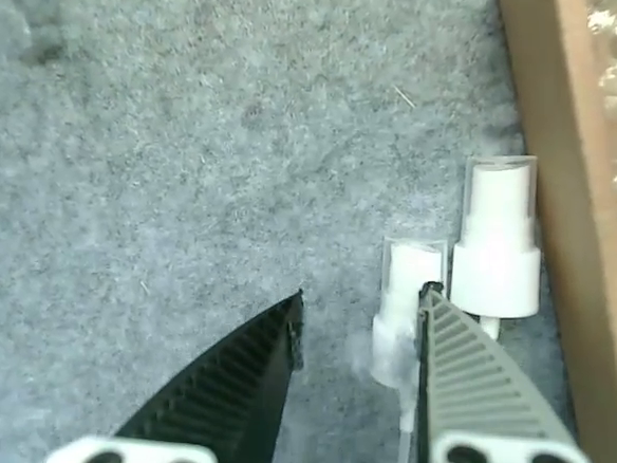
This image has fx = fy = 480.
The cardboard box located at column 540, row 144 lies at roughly 11.8 cm from the camera.
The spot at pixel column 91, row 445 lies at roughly 7.6 cm from the camera.
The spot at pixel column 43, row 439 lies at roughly 16.9 cm from the camera.
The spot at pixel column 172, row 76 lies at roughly 13.8 cm from the camera.
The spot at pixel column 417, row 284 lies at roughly 13.5 cm from the camera.
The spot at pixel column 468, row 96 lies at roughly 13.1 cm from the camera.
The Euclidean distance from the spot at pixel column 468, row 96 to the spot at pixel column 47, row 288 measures 14.2 cm.
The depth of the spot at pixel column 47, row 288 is 15.7 cm.
